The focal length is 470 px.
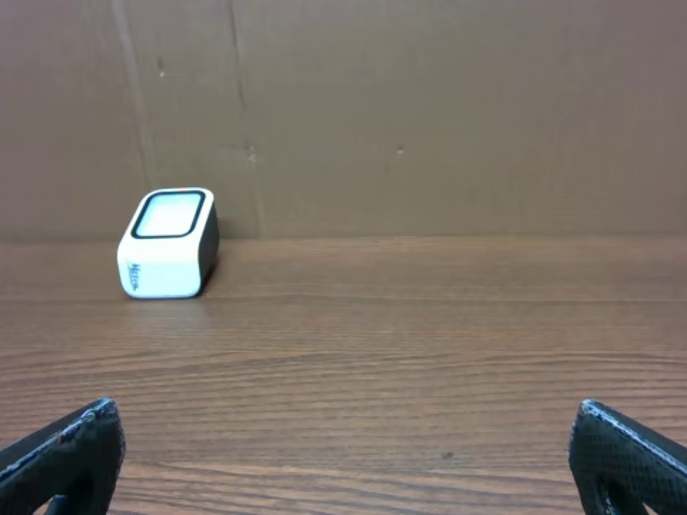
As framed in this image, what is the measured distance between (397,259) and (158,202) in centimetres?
29.6

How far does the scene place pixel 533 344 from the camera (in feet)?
1.354

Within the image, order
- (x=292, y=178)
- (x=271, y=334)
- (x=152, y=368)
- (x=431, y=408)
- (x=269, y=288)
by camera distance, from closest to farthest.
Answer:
(x=431, y=408), (x=152, y=368), (x=271, y=334), (x=269, y=288), (x=292, y=178)

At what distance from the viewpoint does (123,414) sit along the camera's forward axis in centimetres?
35.8

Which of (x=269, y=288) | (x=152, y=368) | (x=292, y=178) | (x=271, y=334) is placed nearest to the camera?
(x=152, y=368)

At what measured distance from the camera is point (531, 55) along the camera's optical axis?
53.4cm

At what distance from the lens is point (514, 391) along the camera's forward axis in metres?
0.360

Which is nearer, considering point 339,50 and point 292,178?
point 339,50

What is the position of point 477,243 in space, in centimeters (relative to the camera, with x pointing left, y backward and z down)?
(-17.5, -60.9, -1.8)

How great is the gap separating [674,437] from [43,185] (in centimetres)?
76.7

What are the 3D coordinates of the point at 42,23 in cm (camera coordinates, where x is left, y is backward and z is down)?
(36.8, -56.0, -28.6)

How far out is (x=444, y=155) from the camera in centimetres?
59.0

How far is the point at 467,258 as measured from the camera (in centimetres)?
57.1

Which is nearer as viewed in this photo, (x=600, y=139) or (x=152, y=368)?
(x=152, y=368)

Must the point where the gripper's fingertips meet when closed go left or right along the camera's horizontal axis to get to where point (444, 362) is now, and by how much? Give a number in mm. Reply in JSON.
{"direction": "right", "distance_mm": 86}

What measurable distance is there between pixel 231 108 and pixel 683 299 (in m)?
0.552

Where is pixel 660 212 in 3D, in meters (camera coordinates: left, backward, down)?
(-0.413, -0.599, -0.059)

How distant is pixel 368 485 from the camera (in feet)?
0.959

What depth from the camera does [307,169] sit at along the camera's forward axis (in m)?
0.612

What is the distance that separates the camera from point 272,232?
2.145ft

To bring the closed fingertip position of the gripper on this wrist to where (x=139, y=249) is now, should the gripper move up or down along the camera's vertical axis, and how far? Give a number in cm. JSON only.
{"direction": "up", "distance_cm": 4.3}

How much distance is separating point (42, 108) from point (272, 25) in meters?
0.329

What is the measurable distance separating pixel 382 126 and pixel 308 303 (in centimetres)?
24.7

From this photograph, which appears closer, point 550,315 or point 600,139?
point 550,315

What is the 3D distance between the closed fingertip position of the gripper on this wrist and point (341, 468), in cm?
23.5

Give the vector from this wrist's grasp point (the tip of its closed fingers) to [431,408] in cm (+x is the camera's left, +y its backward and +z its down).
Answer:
(-6.6, -25.4, 7.9)

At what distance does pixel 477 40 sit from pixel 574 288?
300 mm
